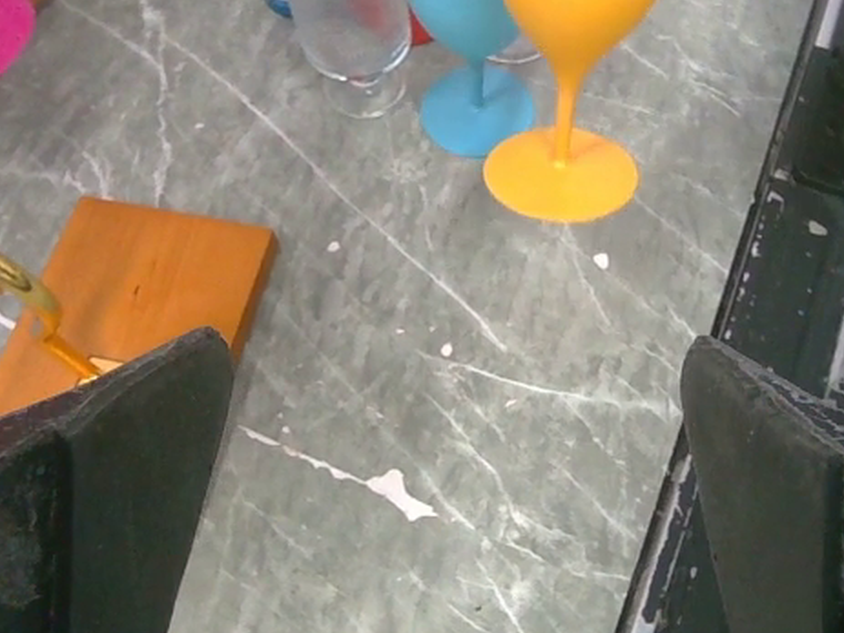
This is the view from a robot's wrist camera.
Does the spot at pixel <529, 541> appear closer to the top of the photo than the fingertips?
no
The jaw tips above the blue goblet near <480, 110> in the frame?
no
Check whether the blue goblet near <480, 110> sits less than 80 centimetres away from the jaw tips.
yes
